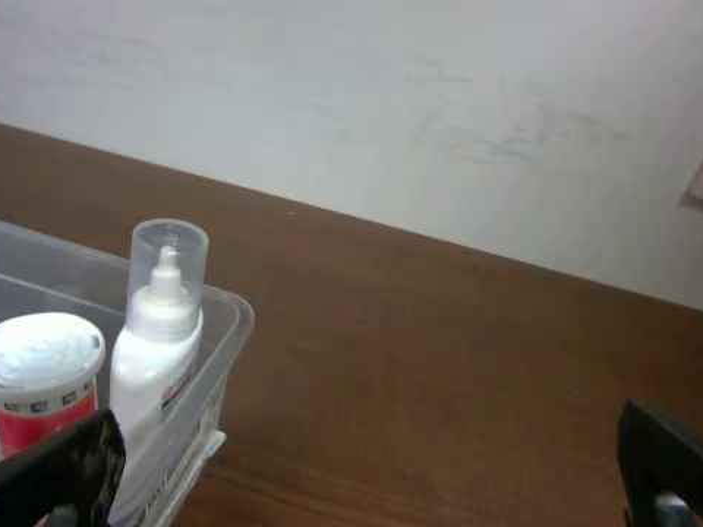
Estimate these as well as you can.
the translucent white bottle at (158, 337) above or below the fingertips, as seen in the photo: above
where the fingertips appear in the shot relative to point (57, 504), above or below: above
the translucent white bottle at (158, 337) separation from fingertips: 12.0 centimeters
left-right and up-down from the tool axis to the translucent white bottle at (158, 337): left by 7.7 centimeters, then down by 3.4 centimeters
